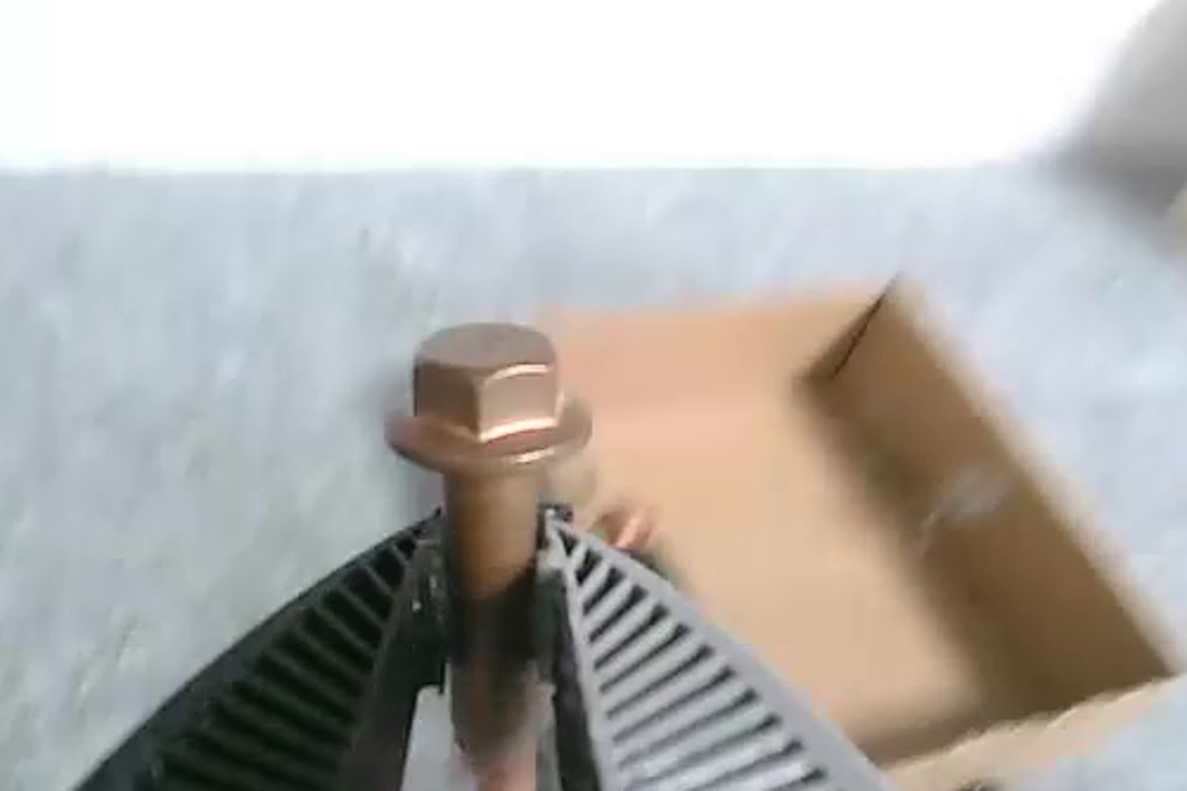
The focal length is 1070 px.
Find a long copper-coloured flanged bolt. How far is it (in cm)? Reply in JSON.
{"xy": [491, 420], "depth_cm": 10.8}
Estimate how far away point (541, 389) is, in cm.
10.9
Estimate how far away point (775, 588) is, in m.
0.340
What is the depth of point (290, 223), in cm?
43.0
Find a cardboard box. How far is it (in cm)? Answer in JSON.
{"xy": [854, 519], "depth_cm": 36.7}
